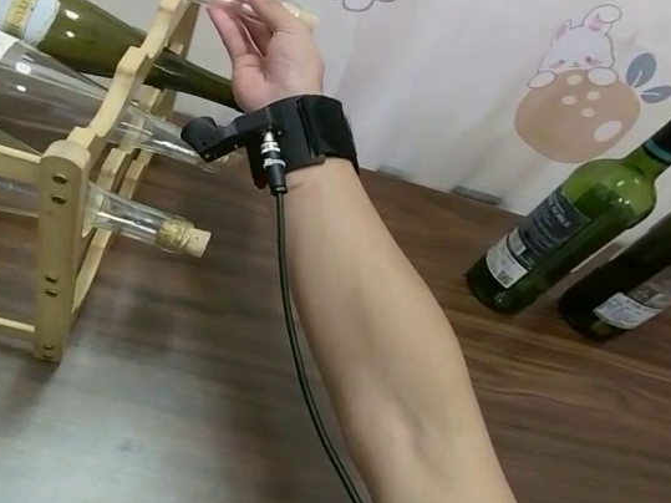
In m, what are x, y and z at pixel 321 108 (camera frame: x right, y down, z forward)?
(-0.009, -0.109, 0.391)

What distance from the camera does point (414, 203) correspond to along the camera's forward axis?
30.46 inches

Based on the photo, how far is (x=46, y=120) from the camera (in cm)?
48.9

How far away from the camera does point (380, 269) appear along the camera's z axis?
0.356 m

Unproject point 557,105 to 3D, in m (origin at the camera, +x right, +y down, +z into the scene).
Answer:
(0.253, -0.188, 0.681)

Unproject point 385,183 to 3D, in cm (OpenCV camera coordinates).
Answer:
(6.8, -10.5, 80.6)

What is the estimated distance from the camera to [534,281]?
0.655 metres

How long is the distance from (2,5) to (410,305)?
1.366 feet

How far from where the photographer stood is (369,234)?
36.4 cm

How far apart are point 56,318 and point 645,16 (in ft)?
2.030

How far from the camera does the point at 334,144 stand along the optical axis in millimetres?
393

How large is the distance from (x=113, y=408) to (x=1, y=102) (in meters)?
0.316

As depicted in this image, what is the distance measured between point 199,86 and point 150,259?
0.191m

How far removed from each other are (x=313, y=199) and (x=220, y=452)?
236 millimetres

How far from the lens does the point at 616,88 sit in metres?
0.652

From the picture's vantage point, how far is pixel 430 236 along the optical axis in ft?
2.413

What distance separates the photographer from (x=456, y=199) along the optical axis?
2.574 feet
